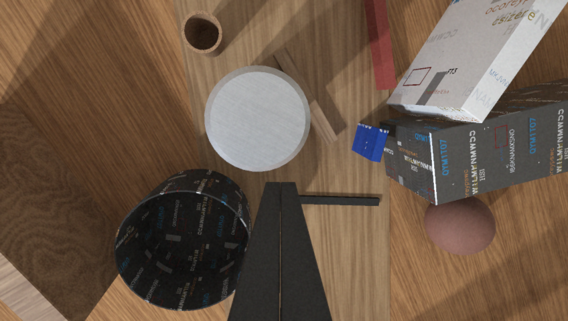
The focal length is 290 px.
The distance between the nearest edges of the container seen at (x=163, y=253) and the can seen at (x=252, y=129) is 4.1 cm.
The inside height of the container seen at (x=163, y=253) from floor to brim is 7.2 cm.
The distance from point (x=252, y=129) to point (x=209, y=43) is 14.3 cm.
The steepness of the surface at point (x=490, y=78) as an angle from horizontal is 0 degrees.
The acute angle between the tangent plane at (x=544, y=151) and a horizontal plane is 0 degrees.
